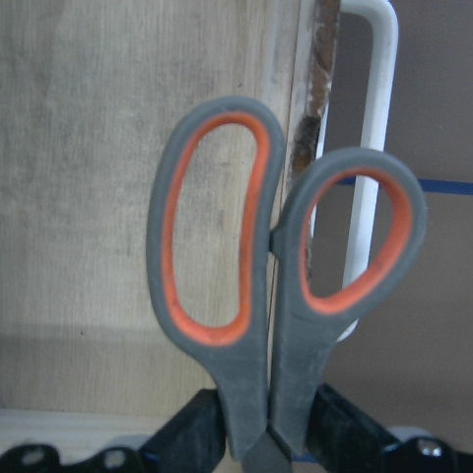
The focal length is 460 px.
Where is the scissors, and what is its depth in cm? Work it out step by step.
Pixel: (264, 414)
Edge pixels: (149, 211), (346, 327)
Size in the image = √((346 - 149)² + (327 - 211)²) = 229 px
Real size ≈ 6.9 cm
Distance from the camera = focal length · real size / size in the image = 460 · 6.9 / 229 = 13.9 cm
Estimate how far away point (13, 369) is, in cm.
25.9
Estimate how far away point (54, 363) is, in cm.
25.9
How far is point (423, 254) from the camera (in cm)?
37.0
